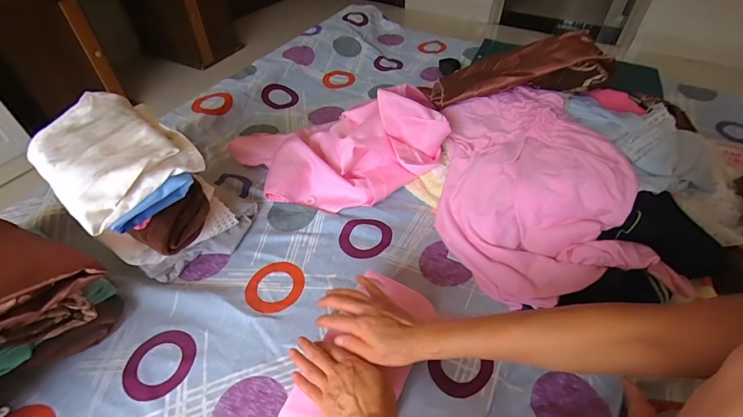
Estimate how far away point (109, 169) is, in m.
0.506
